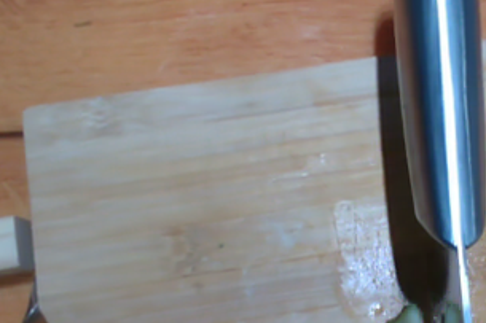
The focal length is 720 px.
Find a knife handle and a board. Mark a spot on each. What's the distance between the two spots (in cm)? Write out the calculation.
Knife handle: at (437, 24), depth ≈ 18.3 cm
Board: at (235, 253), depth ≈ 26.2 cm
Offset across the image ≈ 8.7 cm
Depth offset = 26.2 - 18.3 = 7.9 cm
Total distance = √(offset across the image² + depth offset²) = √(8.7² + 7.9²) = 11.8 cm
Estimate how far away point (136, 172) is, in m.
0.267
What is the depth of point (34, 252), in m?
0.262
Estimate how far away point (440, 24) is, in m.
0.183
